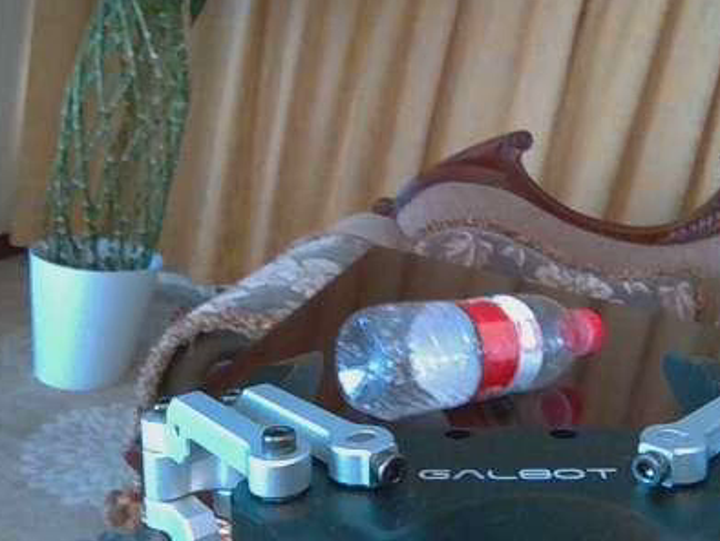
Q: For my lab report, what is the width of the bottle?
A: Roughly 5.9 centimeters
Q: How far off is the bottle at pixel (412, 359) from the white pot at pixel (86, 309)?
A: Roughly 171.8 centimeters
Q: between the white pot and the bottle which is further from camera
A: The white pot
